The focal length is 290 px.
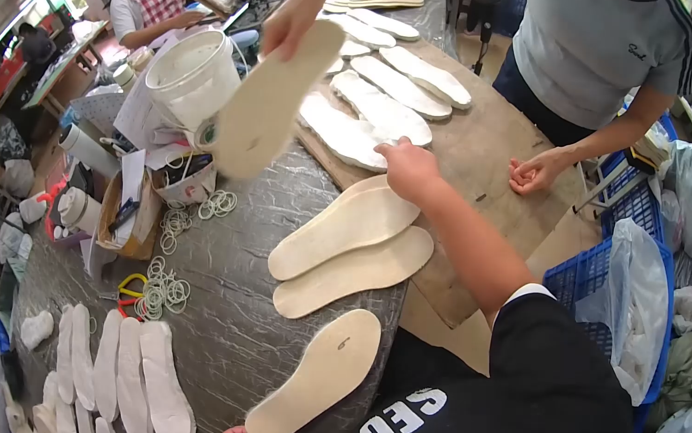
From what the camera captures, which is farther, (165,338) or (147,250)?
(147,250)

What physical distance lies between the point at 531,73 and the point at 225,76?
672 mm

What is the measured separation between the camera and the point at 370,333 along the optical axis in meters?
0.396

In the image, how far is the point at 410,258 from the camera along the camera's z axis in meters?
0.444

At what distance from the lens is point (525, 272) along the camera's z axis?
0.314 meters

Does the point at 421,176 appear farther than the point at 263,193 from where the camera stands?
No

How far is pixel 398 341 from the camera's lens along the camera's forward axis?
0.507 m

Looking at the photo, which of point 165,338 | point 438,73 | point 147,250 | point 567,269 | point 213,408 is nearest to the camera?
point 213,408

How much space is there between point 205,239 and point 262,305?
18.2cm

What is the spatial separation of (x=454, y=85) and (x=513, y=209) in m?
0.306

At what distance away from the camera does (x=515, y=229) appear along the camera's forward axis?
455 mm

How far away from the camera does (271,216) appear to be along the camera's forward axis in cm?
52.3

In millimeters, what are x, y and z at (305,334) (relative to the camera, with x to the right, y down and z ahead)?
(-64, 190, 427)

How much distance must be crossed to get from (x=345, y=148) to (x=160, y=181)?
407mm

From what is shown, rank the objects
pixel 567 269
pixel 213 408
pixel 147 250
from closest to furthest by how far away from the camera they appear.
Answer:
pixel 213 408
pixel 147 250
pixel 567 269

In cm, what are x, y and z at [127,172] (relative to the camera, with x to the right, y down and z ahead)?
(-48.6, -10.3, 49.3)

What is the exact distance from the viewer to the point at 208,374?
40.2 centimetres

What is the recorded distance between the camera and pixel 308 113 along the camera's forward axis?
57.8 cm

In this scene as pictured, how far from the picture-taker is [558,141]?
51.1 cm

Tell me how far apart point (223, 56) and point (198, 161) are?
0.761ft

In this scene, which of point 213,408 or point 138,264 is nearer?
point 213,408

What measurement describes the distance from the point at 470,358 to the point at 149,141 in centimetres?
83.5

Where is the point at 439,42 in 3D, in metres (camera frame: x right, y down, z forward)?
(0.282, -0.511, 0.696)
